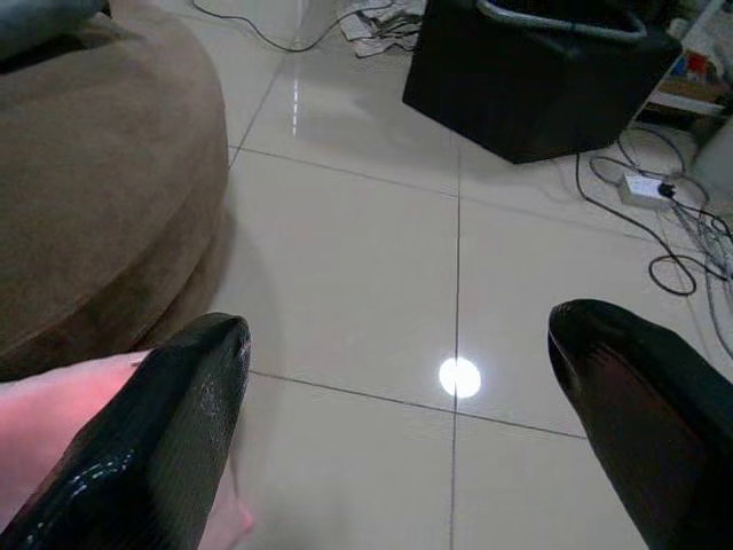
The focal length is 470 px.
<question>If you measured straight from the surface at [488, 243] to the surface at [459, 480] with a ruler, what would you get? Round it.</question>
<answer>21 in</answer>
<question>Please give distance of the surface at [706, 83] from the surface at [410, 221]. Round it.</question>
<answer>42 in</answer>
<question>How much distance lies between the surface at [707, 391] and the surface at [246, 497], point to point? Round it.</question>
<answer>29 in</answer>
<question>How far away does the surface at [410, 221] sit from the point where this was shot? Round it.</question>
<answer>42 in</answer>
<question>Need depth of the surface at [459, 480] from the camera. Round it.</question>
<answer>29 in</answer>
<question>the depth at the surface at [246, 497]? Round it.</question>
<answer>27 in</answer>
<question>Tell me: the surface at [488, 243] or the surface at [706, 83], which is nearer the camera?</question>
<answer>the surface at [488, 243]</answer>
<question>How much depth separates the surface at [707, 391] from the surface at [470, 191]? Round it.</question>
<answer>43 in</answer>
